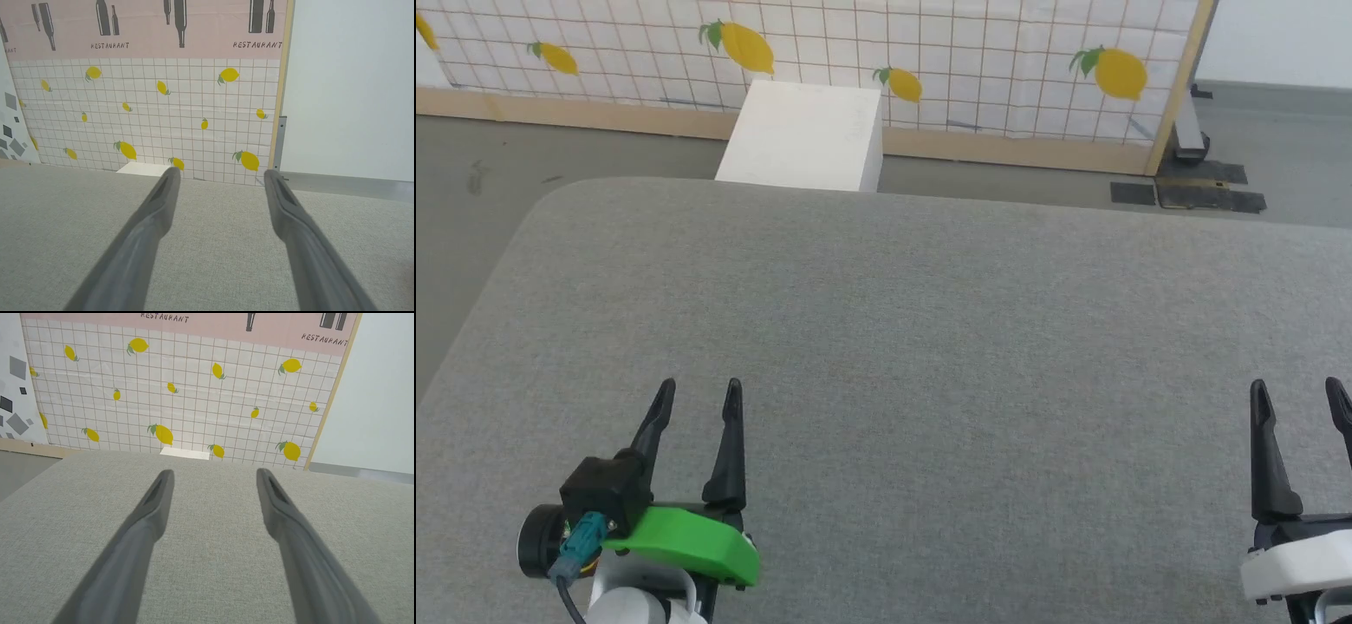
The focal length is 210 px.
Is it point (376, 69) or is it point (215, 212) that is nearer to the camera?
point (215, 212)

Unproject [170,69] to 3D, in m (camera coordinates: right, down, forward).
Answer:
(-0.147, -0.351, 0.866)

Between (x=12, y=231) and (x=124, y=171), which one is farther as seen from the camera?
(x=124, y=171)

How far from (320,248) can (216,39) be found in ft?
2.812

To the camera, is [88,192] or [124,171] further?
[124,171]

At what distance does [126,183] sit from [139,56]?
2.077 feet

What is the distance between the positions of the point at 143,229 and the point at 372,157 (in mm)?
1197

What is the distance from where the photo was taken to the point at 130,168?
1.026m

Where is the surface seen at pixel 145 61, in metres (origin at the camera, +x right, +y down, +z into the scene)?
(-0.253, -0.387, 0.876)

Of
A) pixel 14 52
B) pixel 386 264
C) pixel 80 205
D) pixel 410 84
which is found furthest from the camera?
pixel 14 52

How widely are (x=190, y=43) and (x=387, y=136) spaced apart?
0.944 m

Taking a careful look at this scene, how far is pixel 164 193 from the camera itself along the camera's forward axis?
9.2 cm

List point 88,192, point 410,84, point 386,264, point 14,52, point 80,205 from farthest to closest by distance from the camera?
point 14,52
point 410,84
point 88,192
point 80,205
point 386,264

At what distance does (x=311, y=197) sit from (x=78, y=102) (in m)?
1.079

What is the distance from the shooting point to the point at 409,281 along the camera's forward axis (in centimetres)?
22.7

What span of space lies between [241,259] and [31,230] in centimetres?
31.0

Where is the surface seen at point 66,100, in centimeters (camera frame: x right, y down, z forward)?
(-68.0, -26.4, 103.6)

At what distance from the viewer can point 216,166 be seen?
0.985 meters

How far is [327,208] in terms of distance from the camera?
0.364 meters

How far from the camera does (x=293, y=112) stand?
967 millimetres

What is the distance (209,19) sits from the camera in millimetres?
765

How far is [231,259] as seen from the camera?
0.262 meters

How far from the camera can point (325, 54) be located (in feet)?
2.786
